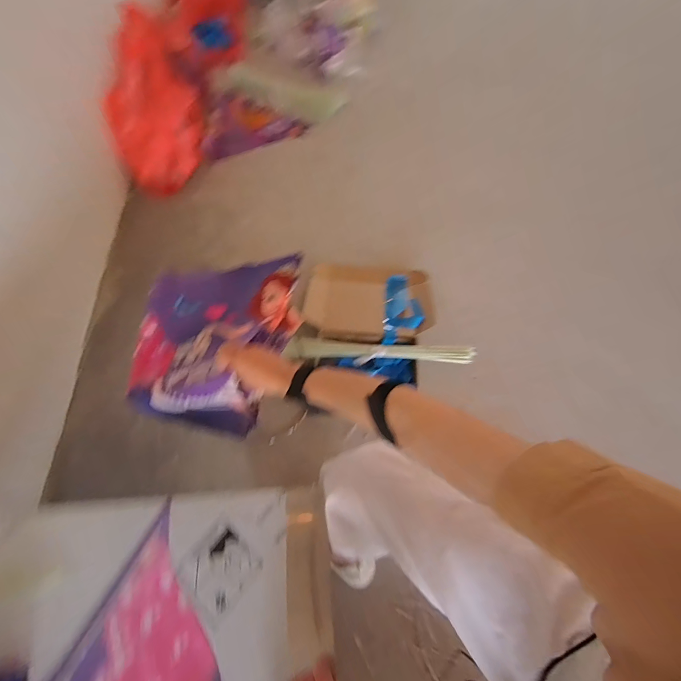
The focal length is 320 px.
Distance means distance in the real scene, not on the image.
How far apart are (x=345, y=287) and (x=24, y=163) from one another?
1015mm

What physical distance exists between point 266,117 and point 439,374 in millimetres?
1696

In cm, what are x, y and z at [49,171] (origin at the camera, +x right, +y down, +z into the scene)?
(-80.8, -46.9, 88.5)

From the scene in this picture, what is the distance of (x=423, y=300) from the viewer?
121.4cm

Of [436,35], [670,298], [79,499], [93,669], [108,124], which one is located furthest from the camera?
[436,35]

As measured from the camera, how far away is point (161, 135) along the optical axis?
1287mm

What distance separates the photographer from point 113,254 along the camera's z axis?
1.06 m

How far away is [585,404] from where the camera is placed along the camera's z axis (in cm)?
87.8

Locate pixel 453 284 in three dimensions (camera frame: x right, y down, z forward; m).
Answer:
(0.399, -0.198, 1.124)

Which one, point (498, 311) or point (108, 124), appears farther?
point (108, 124)

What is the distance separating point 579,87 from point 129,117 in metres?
1.81

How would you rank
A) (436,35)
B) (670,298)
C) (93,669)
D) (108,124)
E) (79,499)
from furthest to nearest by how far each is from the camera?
(436,35)
(108,124)
(79,499)
(670,298)
(93,669)

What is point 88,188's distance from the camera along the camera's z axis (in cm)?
98.1

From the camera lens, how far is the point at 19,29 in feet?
2.68

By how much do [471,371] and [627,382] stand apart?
39.8 centimetres

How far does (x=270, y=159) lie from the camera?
1.24 metres

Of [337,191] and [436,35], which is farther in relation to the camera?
[436,35]

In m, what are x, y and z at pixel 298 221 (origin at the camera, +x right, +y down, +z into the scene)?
(-0.173, -0.485, 1.300)

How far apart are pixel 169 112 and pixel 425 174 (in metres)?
1.06

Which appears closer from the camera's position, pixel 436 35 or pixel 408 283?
pixel 408 283

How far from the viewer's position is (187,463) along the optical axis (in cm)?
102.3

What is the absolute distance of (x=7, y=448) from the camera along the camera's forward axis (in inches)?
27.49

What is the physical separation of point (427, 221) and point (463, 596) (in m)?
1.05
